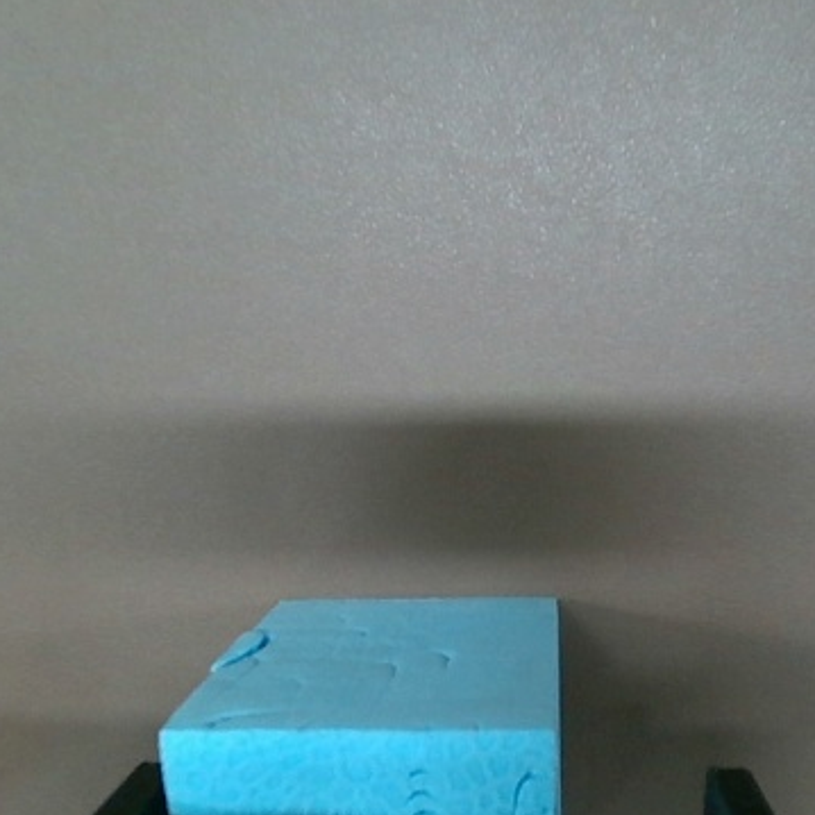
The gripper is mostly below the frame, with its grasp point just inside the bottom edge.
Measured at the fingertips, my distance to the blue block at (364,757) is 4 cm.
